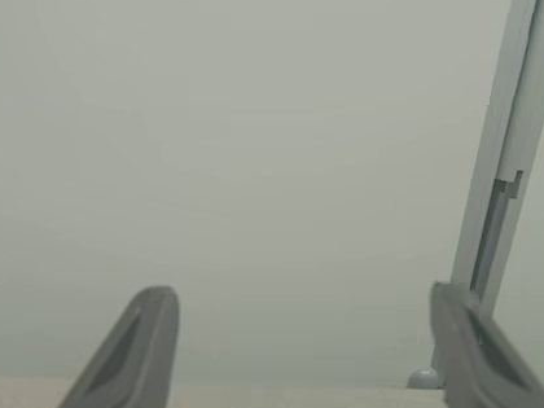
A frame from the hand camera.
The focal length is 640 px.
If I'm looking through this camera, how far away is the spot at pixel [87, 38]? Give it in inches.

About 25.1 inches.

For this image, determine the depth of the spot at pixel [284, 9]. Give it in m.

About 0.652 meters.

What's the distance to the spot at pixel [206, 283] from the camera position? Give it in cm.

About 71.0 centimeters.

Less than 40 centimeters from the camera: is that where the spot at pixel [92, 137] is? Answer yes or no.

No.

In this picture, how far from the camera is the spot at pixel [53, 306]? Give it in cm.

About 69.7 centimeters.

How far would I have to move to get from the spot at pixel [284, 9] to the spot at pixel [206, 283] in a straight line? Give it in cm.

About 30.1 centimeters.

